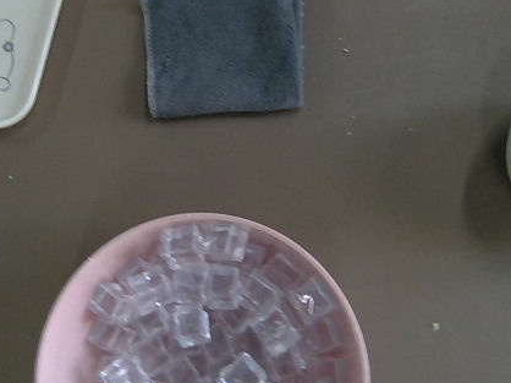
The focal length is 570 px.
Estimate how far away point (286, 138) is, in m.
0.446
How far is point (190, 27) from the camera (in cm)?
46.0
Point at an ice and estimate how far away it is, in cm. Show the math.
Pixel: (190, 317)
Edges: (189, 303), (193, 346)
Size in pixels = √((193 - 189)² + (346 - 303)²) = 43 px
Actual size ≈ 2.9 cm
Depth = focal length × actual size / size in pixels = 570 × 2.9 / 43 = 38.4 cm
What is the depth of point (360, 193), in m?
0.432
